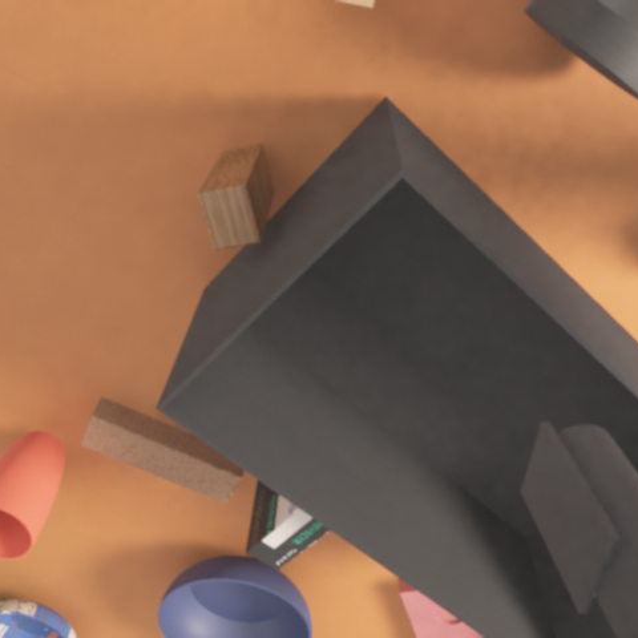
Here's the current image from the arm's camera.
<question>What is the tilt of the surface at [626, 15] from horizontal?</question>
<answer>17 degrees</answer>
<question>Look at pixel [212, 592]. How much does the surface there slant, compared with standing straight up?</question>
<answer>90 degrees</answer>
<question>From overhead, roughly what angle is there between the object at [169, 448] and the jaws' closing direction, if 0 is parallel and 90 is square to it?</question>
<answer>24 degrees</answer>
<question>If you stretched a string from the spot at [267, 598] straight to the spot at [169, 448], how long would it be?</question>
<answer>18.9cm</answer>
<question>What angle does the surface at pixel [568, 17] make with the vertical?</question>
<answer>43 degrees</answer>
